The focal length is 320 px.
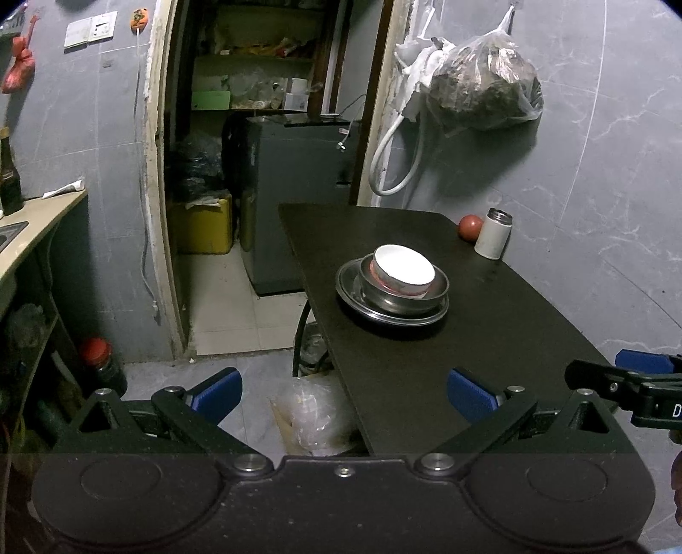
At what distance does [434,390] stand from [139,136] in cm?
97.8

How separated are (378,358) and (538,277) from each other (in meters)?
0.462

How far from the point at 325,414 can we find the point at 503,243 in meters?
0.591

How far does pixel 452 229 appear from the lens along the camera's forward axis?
2.653 ft

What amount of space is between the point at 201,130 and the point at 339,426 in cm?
196.7

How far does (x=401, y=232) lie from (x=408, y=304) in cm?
36.0

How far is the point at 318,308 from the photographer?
44.0cm

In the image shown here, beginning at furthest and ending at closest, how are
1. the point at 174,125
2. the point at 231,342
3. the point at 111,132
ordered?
the point at 174,125 > the point at 231,342 > the point at 111,132

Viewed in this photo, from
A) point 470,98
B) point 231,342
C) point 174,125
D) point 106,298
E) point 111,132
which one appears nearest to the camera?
point 470,98

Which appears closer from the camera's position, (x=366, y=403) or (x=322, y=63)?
(x=366, y=403)

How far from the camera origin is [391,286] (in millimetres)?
407

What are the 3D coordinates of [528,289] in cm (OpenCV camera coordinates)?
(39.1, -0.8, 60.4)

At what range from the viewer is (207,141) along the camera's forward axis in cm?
173.9

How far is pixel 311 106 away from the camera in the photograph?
6.306ft

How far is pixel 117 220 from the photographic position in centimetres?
81.6

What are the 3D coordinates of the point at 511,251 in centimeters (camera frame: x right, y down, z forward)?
(39.2, -9.8, 68.0)

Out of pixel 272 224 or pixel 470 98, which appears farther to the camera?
pixel 272 224

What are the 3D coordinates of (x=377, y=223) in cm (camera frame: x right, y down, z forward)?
(7.3, -16.5, 74.6)

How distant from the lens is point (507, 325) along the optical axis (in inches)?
18.85

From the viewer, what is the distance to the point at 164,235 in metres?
0.945

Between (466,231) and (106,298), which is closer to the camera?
(466,231)

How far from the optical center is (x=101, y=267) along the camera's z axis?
34.24 inches

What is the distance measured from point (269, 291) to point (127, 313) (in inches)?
31.08
